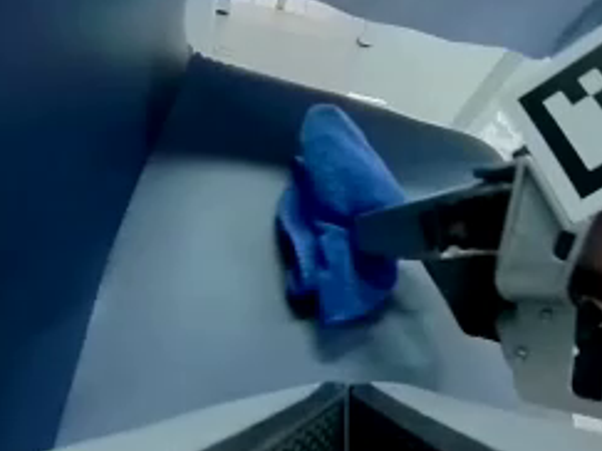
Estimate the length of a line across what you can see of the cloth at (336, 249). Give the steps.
Actual size ≈ 14.0 cm
Edges: (329, 326), (350, 119)
Apparent size = √((350 - 329)² + (326 - 119)²) = 208 px
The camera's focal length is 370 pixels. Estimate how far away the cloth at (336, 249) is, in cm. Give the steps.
Distance from the camera = focal length × actual size / apparent size = 370 × 14.0 / 208 = 24.9 cm
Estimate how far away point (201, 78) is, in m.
0.323
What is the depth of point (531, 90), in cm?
14.2
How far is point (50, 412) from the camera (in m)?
0.145
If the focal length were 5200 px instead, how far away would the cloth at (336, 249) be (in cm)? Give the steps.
Distance from the camera = focal length × actual size / apparent size = 5200 × 14.0 / 208 = 350.0 cm
